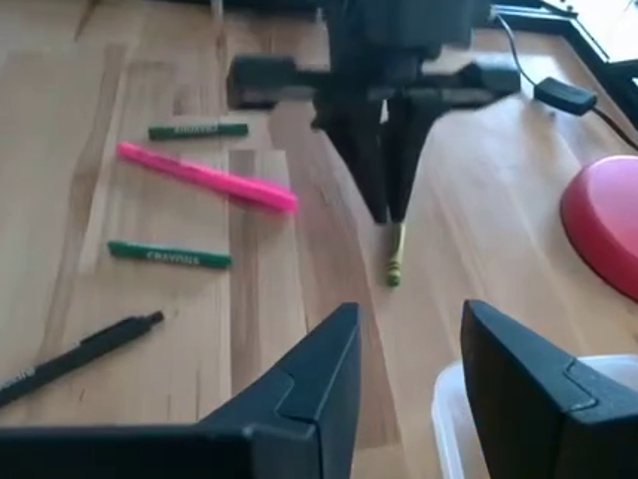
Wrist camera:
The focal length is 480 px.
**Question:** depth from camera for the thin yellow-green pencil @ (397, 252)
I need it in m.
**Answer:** I'd say 0.330 metres.

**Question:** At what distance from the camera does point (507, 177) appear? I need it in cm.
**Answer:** Close to 39.8 centimetres.

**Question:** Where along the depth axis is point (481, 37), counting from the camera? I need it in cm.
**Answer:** 54.9 centimetres or so.

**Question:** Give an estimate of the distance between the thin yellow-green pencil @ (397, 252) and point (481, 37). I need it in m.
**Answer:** The distance is about 0.355 metres.

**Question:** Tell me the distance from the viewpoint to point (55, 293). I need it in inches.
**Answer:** Close to 11.4 inches.

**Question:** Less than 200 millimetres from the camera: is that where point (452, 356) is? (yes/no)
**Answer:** no

